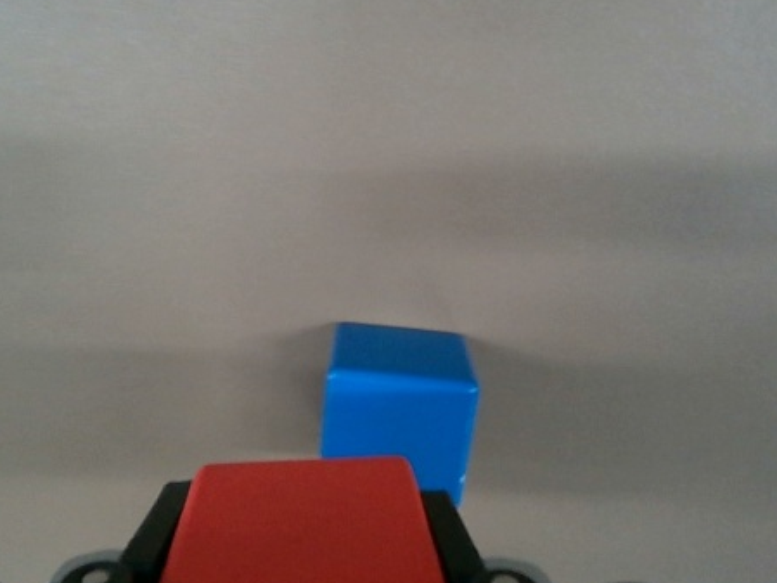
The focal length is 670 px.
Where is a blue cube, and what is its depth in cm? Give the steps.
Position in the image: (398, 407)
Edge pixels: (324, 395), (475, 422)
Apparent span = √((475 − 324)² + (422 − 395)²) = 153 px
Actual span ≈ 5.1 cm
Distance from the camera = focal length × actual span ÷ apparent span = 670 × 5.1 ÷ 153 = 22.3 cm
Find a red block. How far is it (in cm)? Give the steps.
Position in the image: (301, 554)
Edge pixels: (161, 574), (443, 574)
Apparent span = 443 − 161 = 282 px
Actual span ≈ 5.0 cm
Distance from the camera = focal length × actual span ÷ apparent span = 670 × 5.0 ÷ 282 = 11.9 cm
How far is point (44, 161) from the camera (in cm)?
25.1
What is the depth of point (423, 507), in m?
0.136
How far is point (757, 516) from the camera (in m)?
0.285
